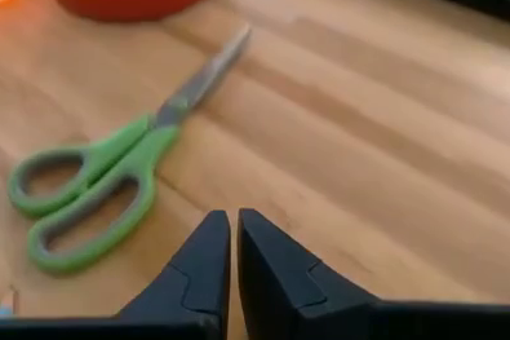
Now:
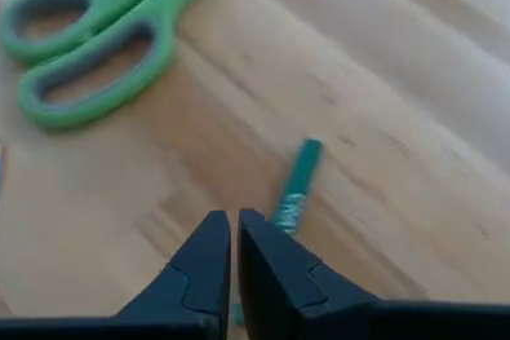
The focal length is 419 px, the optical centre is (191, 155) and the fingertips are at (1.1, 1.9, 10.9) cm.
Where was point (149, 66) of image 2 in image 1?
[135, 210]
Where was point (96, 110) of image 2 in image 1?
[93, 254]
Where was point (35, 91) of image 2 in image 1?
[41, 240]
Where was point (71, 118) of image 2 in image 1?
[73, 262]
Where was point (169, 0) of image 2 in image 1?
[149, 151]
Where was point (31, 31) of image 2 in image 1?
[36, 188]
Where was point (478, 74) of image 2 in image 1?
[414, 191]
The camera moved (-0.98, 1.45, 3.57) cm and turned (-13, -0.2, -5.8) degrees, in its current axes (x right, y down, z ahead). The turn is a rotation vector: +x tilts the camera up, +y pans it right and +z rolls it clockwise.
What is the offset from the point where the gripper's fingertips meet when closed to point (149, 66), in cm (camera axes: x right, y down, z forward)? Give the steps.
In image 1: (135, 210)
Lens distortion: small
Corrected for the turn = (135, 210) rotated by (13, 0.2, 5.8) degrees = (136, 109)
Shift in y = 109 - 66 = 43 px
Pixels from centre = 109 - 155 = -46 px
Depth = (focal length * move down - pixels from centre * move ahead) / shift = (419 * 1.45 - (-46) * 3.57) / 43 = (607.55 - (-164.22)) / 43 = 771.77 / 43 = 17.9 cm
Right of the camera = (x - centre x) * depth / focal length = (149 - 191) * 17.9 / 419 = -1.8 cm
Down from the camera = (y - centre y) * depth / focal length = (66 - 155) * 17.9 / 419 = -3.8 cm
Offset = (right, down, depth) - fingertips = (-1.8, -3.8, 17.9) - (1.1, 1.9, 10.9) = (-2.9, -5.7, 7.0) cm
Between the fingers? no
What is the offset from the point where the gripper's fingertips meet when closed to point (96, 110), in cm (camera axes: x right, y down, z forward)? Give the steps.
In image 1: (93, 254)
Lens distortion: small
Corrected for the turn = (93, 254) rotated by (13, 0.2, 5.8) degrees = (92, 147)
Shift in y = 147 - 110 = 37 px
Pixels from centre = 147 - 155 = -8 px
Depth = (focal length * move down - pixels from centre * move ahead) / shift = (419 * 1.45 - (-8) * 3.57) / 37 = (607.55 - (-28.56)) / 37 = 636.11 / 37 = 17.2 cm
Right of the camera = (x - centre x) * depth / focal length = (96 - 191) * 17.2 / 419 = -3.9 cm
Down from the camera = (y - centre y) * depth / focal length = (110 - 155) * 17.2 / 419 = -1.8 cm
Offset = (right, down, depth) - fingertips = (-3.9, -1.8, 17.2) - (1.1, 1.9, 10.9) = (-5.0, -3.7, 6.3) cm
Between the fingers? no
